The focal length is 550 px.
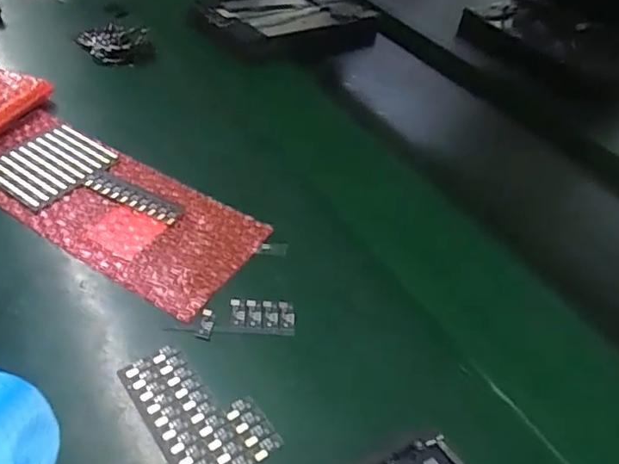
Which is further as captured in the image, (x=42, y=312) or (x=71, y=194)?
(x=71, y=194)

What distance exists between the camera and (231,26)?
0.717 metres

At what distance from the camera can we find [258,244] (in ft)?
1.444

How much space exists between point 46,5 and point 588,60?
75.2 cm

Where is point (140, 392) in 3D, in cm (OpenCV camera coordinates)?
(-10.7, 10.2, 34.2)

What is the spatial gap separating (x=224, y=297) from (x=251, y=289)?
0.072ft

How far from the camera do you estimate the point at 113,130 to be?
717mm

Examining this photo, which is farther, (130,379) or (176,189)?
(176,189)

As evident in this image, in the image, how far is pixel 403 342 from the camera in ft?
1.326

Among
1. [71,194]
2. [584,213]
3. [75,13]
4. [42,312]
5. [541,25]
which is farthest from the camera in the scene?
[541,25]

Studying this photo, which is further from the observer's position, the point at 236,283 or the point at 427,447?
the point at 236,283

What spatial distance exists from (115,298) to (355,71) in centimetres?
45.2

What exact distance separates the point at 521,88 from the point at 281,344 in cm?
61.7

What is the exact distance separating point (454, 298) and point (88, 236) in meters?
0.288

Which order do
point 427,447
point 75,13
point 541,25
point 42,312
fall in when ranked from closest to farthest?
point 427,447, point 42,312, point 75,13, point 541,25

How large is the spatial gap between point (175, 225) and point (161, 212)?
0.77 inches

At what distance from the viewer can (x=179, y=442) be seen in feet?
1.062

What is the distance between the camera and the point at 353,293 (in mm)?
420

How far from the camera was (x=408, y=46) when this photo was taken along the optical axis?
2.573 ft

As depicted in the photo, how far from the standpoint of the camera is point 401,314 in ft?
1.370

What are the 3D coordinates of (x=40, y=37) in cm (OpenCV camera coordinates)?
(-37.1, -26.8, 72.1)

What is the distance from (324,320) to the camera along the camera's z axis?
15.84 inches

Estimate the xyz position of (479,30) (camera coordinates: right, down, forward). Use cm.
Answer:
(24.4, -29.3, 83.9)
